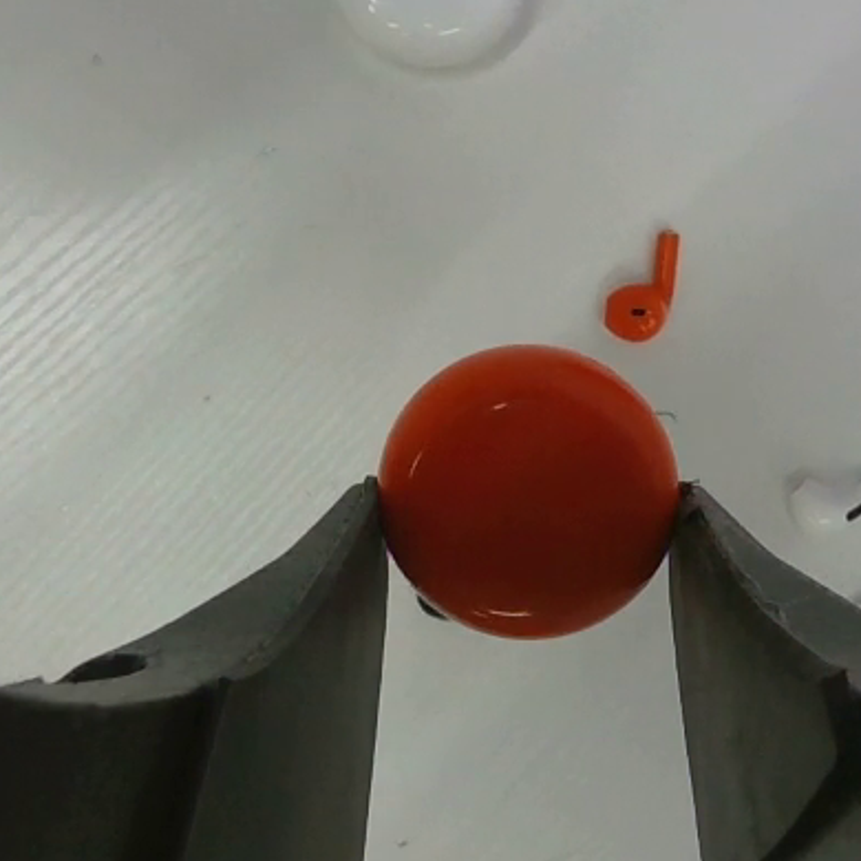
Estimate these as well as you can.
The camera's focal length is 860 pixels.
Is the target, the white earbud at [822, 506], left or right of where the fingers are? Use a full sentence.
Relative to the gripper, the white earbud at [822, 506] is on the right.
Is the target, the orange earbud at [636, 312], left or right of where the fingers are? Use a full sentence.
Relative to the gripper, the orange earbud at [636, 312] is on the right.
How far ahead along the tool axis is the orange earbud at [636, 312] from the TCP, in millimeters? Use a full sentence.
The approach depth from the fingertips to the orange earbud at [636, 312] is about 81mm.
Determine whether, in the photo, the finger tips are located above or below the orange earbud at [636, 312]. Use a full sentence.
The finger tips appear below the orange earbud at [636, 312] in the photo.
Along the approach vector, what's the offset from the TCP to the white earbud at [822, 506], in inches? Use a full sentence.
Looking down the gripper's axis, the fingertips are behind the white earbud at [822, 506] by 2.0in.
